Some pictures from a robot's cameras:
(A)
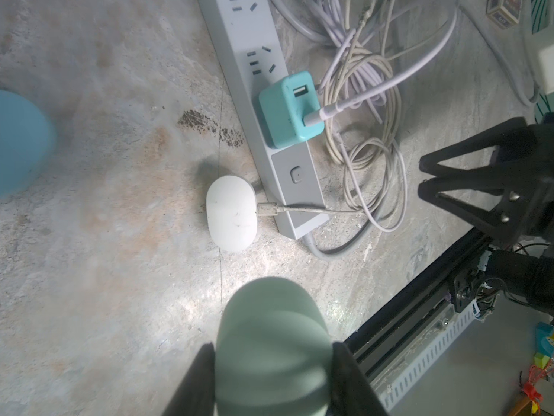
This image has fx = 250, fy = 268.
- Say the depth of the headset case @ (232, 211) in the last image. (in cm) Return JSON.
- {"value_cm": 20}
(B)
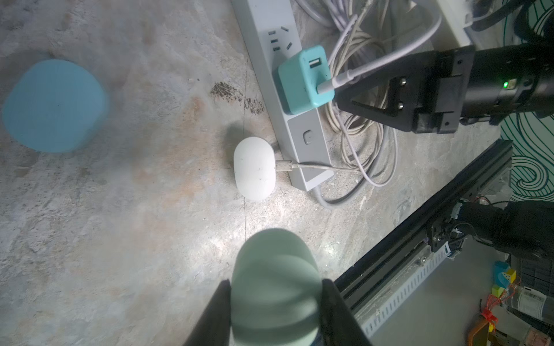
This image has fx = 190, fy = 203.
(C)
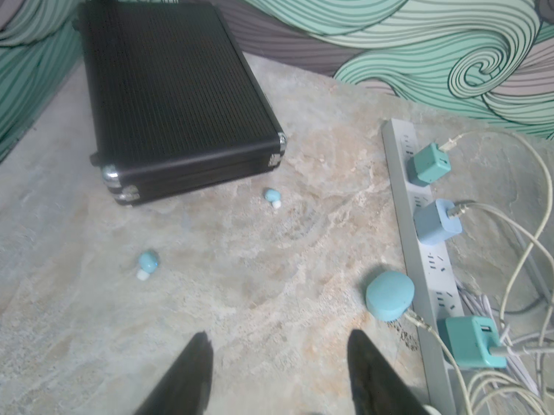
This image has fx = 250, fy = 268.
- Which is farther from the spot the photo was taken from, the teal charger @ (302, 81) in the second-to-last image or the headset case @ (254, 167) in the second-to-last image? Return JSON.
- {"value": "headset case"}
